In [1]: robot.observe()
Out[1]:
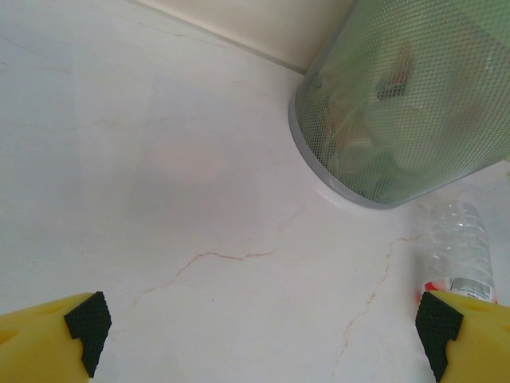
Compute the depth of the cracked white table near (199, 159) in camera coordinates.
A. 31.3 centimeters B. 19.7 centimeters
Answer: A
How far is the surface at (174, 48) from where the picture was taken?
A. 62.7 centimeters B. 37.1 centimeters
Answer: B
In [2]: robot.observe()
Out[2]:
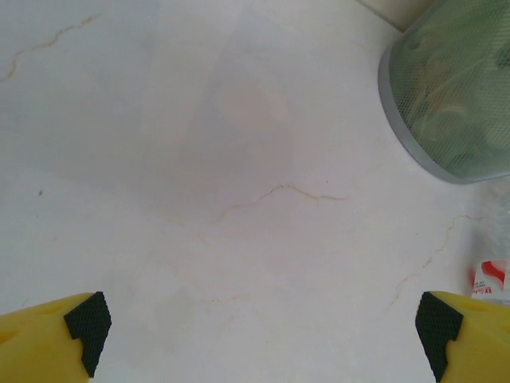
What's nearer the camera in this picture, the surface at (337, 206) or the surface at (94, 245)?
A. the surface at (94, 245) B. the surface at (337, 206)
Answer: A
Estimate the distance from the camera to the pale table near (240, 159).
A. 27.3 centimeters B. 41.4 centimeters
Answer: A
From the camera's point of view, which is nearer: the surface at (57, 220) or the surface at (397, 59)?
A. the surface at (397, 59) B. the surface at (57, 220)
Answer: B
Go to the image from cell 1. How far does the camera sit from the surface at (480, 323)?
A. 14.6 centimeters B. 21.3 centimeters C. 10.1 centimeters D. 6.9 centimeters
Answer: D
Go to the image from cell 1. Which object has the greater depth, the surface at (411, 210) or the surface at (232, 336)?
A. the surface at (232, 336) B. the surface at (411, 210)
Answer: B
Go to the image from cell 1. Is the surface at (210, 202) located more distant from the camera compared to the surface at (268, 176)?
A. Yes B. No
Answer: B
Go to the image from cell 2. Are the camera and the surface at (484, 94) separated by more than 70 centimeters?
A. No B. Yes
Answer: A
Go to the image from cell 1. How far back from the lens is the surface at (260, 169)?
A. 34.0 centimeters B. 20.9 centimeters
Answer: A
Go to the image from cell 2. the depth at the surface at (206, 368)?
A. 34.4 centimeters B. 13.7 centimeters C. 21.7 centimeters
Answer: C
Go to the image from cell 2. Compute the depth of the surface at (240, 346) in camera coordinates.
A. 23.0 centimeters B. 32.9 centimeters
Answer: A
